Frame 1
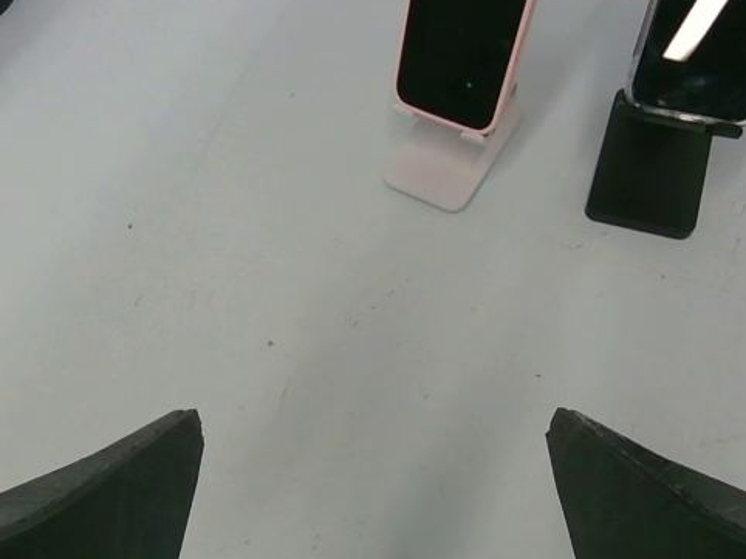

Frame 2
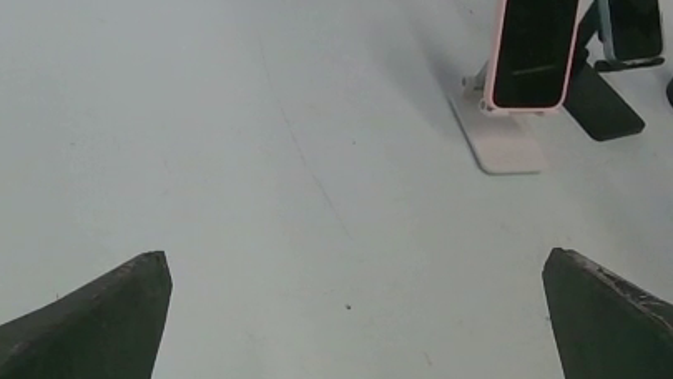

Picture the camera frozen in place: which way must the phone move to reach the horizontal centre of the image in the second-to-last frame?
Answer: left
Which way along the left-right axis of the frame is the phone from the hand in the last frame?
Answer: right
